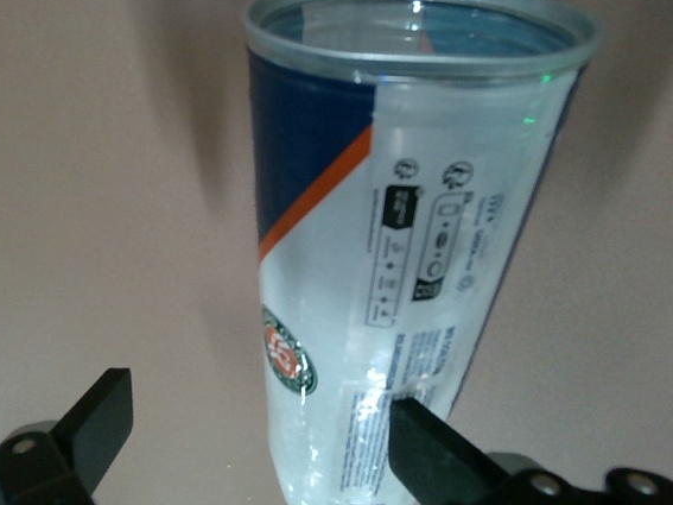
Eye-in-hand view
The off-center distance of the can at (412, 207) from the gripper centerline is 33 millimeters to the right.
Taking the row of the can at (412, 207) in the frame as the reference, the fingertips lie below it.
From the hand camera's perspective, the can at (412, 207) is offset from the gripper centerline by 72 millimeters up.
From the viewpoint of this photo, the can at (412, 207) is 89 millimeters away.
